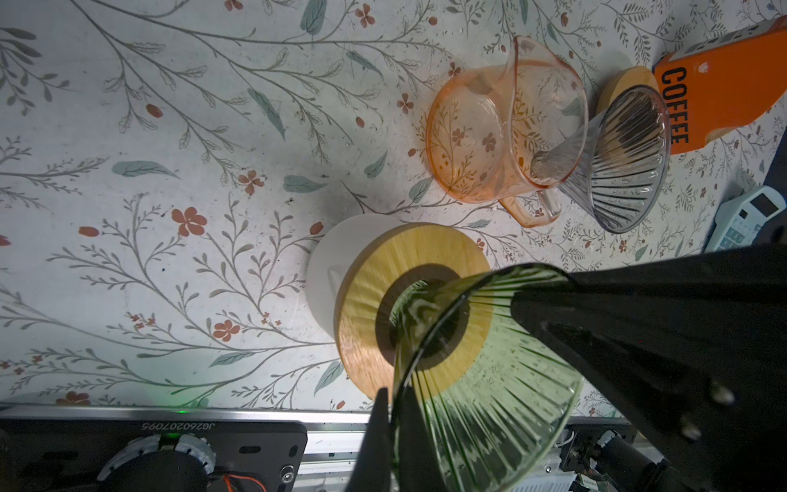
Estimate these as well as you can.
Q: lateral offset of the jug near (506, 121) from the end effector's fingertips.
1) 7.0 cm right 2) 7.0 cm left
1) 7.0 cm right
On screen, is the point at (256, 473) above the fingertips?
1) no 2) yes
1) no
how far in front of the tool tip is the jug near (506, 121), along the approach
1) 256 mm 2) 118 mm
2) 118 mm
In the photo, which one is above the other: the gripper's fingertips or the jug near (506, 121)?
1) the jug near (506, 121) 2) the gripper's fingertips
1) the jug near (506, 121)
